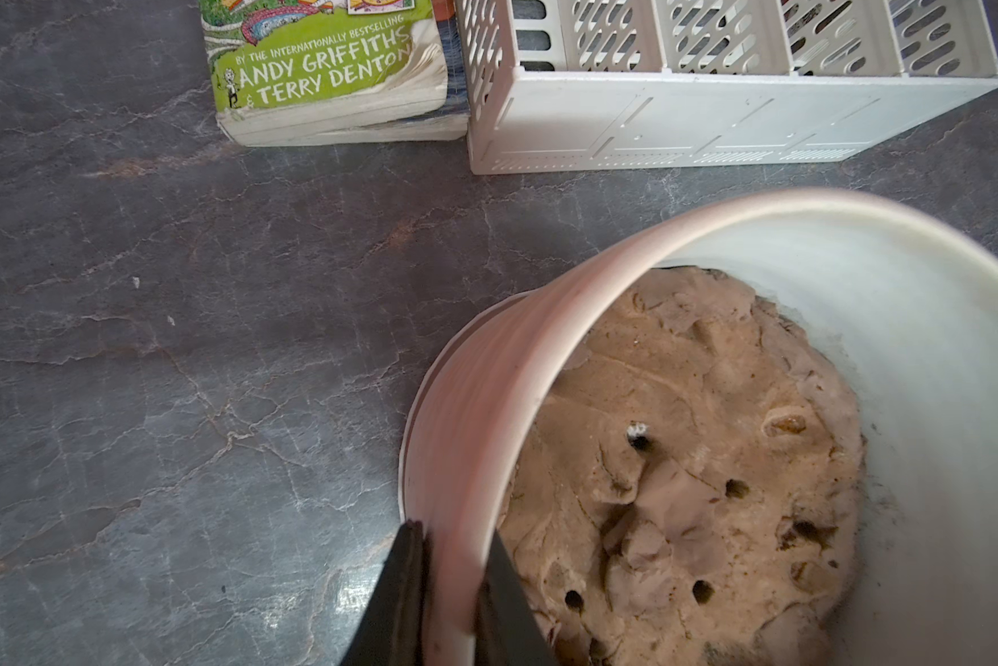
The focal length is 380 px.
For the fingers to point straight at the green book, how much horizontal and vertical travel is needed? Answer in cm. Left by 6.9 cm, up by 11.6 cm
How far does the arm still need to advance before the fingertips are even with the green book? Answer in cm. 19.4 cm
